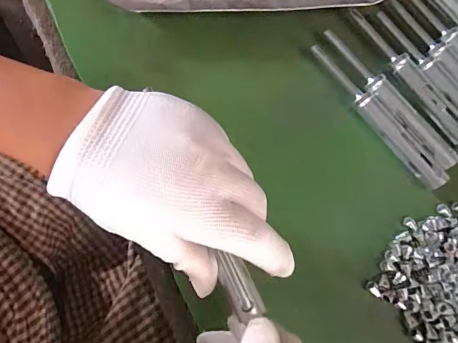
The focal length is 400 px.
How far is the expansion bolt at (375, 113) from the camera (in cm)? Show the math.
Edge pixels: (318, 42), (448, 181)
True size ≈ 15.1 cm
Apparent size = sqrt((448 - 318)^2 + (181 - 42)^2) = 190 px
Depth = focal length * true size / apparent size = 400 * 15.1 / 190 = 31.8 cm
